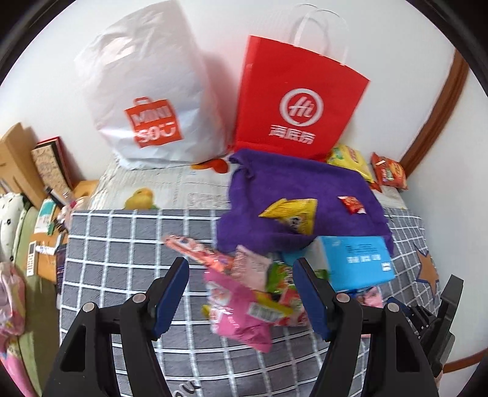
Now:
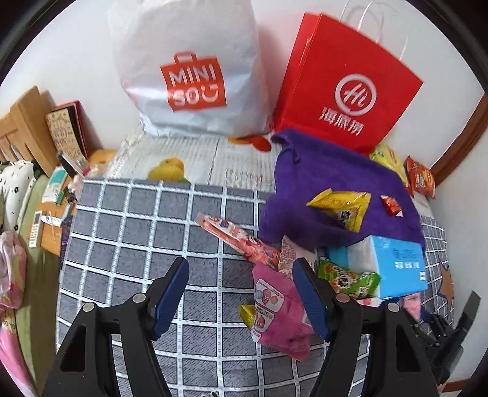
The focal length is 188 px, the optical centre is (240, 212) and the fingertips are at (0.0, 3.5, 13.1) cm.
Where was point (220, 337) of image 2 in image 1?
[190, 333]
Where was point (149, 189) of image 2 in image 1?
[126, 217]
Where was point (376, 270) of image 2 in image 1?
[326, 266]
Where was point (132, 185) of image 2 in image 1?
[112, 214]
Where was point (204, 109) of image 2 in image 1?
[165, 143]
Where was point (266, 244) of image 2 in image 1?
[223, 253]
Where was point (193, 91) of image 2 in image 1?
[153, 129]
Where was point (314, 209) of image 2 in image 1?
[267, 219]
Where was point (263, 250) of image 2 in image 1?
[218, 259]
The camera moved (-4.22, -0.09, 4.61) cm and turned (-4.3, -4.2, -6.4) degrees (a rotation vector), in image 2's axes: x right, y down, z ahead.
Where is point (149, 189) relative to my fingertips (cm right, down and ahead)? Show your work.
In image 1: (126, 217)
Lens distortion: too large to triangulate
Depth ≈ 22.3 cm
Right of the camera ≈ -11.8 cm
Down from the camera ≈ -3.0 cm
From the fingertips = (right, down, depth) − fingertips = (-11.8, -3.0, 22.3) − (0.0, 3.5, 13.1) = (-11.8, -6.5, 9.2) cm
Would the fingertips close on that exact spot? no
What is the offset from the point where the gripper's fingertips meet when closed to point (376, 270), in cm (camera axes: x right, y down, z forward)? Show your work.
In image 1: (326, 266)
Lens distortion: too large to triangulate
Depth ≈ 17.7 cm
Right of the camera ≈ 16.6 cm
Down from the camera ≈ 7.0 cm
From the fingertips = (right, down, depth) − fingertips = (16.6, 7.0, 17.7) − (0.0, 3.5, 13.1) = (16.6, 3.5, 4.6) cm
Would the fingertips close on that exact spot? no
